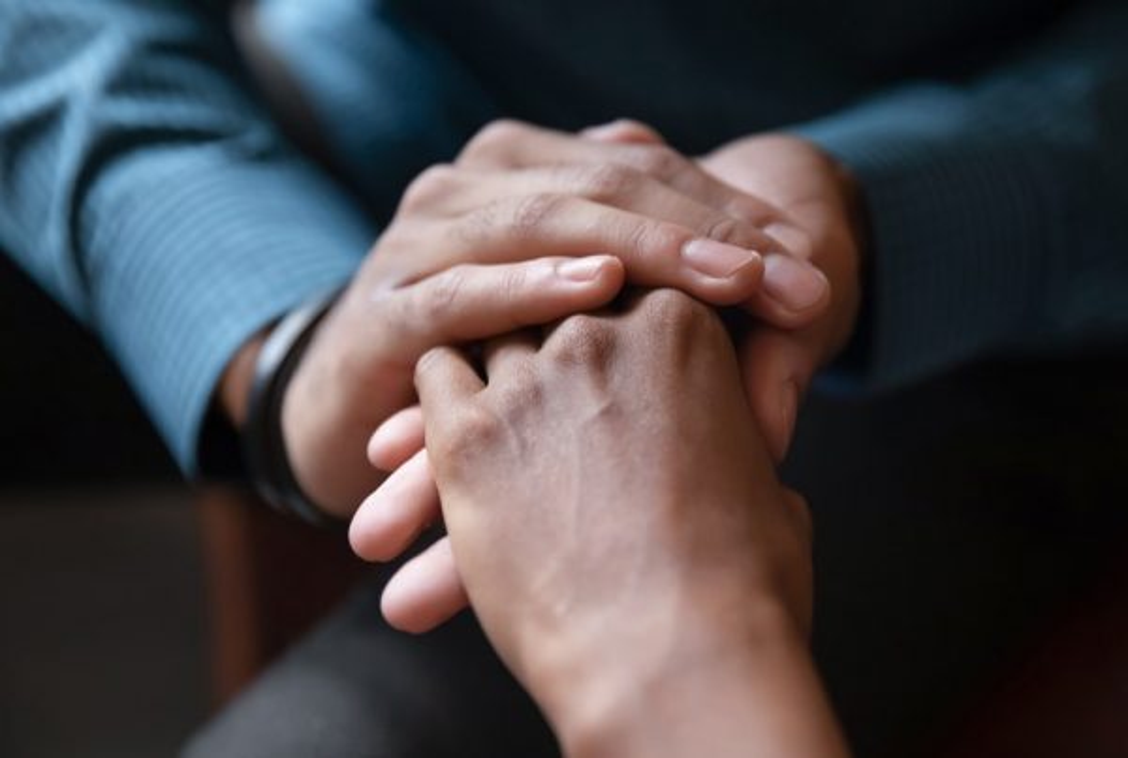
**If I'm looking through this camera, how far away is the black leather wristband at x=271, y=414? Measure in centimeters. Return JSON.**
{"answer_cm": 57.4}

